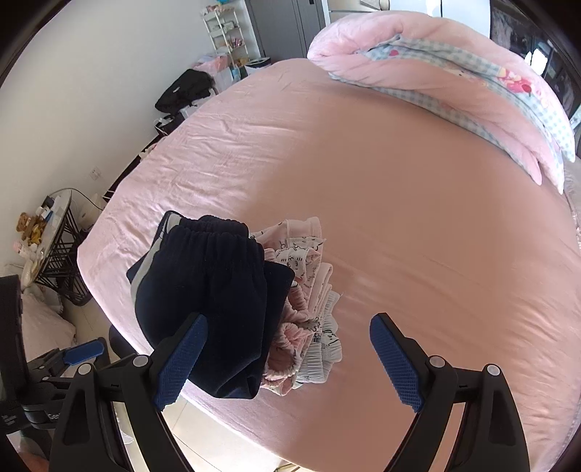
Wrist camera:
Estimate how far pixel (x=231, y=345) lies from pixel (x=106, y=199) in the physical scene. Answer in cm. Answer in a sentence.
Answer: The distance of pixel (x=106, y=199) from pixel (x=231, y=345) is about 186.7 cm.
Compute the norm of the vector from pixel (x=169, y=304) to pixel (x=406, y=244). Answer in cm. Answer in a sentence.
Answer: In the real scene, pixel (x=169, y=304) and pixel (x=406, y=244) are separated by 33.5 cm, point to point.
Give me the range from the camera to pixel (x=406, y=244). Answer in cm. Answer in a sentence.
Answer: From the viewpoint of this photo, pixel (x=406, y=244) is 32.7 cm away.
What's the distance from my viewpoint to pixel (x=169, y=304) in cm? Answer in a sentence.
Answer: Pixel (x=169, y=304) is at a depth of 12.9 cm.
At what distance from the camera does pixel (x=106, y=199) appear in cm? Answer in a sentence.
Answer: The distance between the camera and pixel (x=106, y=199) comes out to 126.9 cm.
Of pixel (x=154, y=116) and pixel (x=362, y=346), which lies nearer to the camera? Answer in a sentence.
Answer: Of pixel (x=154, y=116) and pixel (x=362, y=346), the lower depth value goes to pixel (x=362, y=346).
